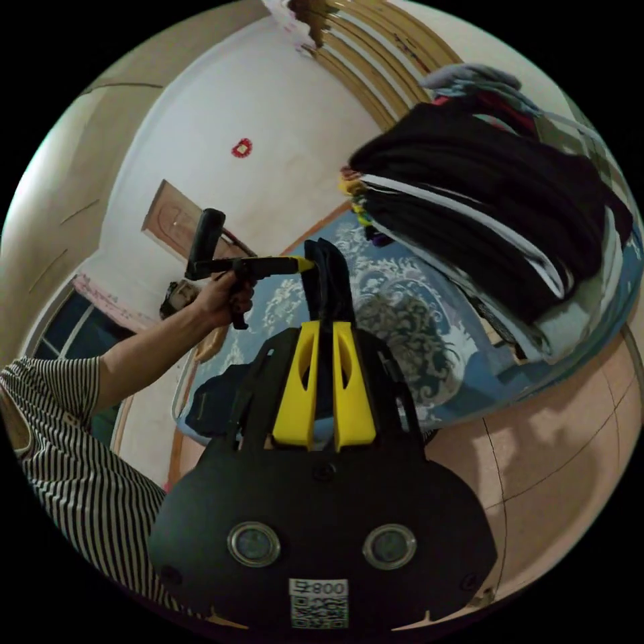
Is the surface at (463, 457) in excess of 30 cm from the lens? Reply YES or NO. YES
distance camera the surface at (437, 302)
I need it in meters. That's 0.347 m.
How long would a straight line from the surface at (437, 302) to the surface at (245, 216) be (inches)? ~102.6 in
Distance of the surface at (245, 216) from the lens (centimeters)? Somewhere near 210.2 cm.
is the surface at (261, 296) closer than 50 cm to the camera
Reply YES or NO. NO
